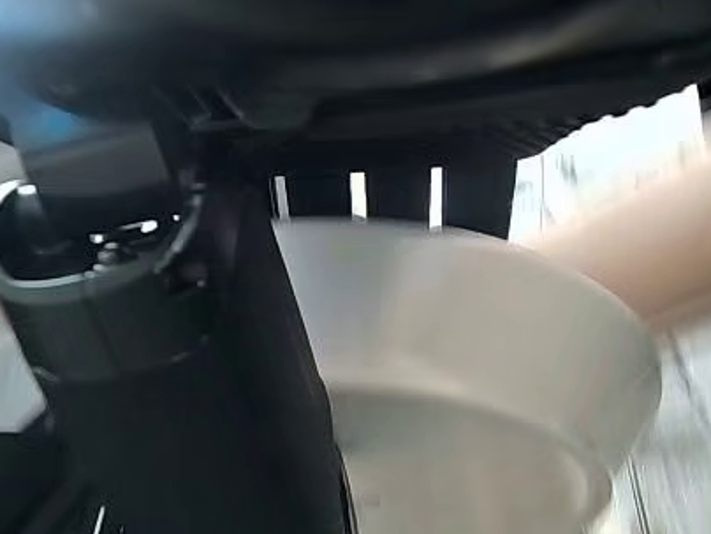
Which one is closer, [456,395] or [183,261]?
[183,261]

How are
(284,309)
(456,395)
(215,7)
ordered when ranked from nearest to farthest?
(215,7) → (284,309) → (456,395)

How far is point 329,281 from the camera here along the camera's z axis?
101 millimetres

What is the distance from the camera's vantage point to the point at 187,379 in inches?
2.38

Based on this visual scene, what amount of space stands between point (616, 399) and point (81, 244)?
10.9 centimetres

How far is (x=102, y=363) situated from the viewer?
0.193ft

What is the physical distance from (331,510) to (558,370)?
0.054m

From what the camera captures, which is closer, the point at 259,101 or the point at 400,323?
the point at 259,101

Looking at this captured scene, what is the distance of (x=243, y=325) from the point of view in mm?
61

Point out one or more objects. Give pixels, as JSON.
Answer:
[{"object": "dish", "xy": [476, 388]}]

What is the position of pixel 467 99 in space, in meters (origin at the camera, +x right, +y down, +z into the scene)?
(0.011, -0.017, 0.056)

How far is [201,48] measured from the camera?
0.051 m

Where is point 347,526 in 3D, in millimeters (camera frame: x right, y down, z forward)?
(-1, 46, 92)

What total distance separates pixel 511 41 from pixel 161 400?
0.053 meters

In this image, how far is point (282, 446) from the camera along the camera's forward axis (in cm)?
6.9

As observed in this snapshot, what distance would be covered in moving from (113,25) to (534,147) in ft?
0.174

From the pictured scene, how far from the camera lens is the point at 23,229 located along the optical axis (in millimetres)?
60

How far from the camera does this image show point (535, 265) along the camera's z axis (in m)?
0.108
